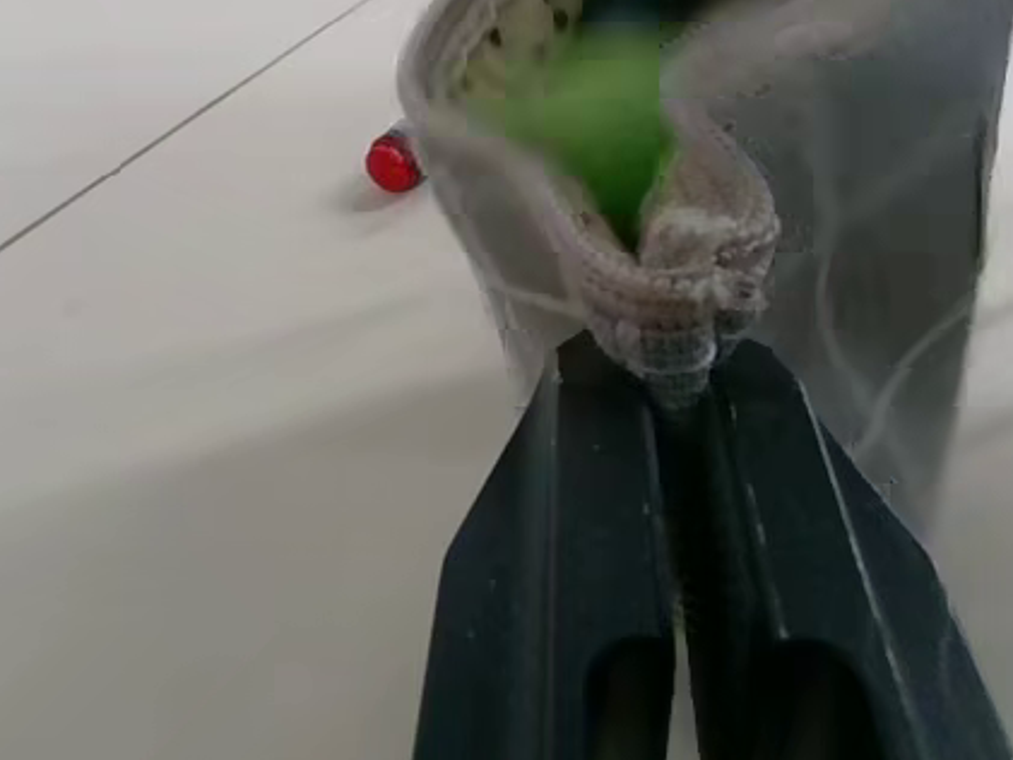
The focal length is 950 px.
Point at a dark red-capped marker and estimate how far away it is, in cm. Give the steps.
Pixel: (393, 164)
Endpoints: (381, 135), (401, 191)
Apparent size = √((401 - 381)² + (191 - 135)²) = 59 px
Real size ≈ 1.8 cm
Depth = focal length × real size / apparent size = 950 × 1.8 / 59 = 29.0 cm
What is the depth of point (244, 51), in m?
0.382
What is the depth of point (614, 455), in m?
0.068
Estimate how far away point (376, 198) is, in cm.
29.8
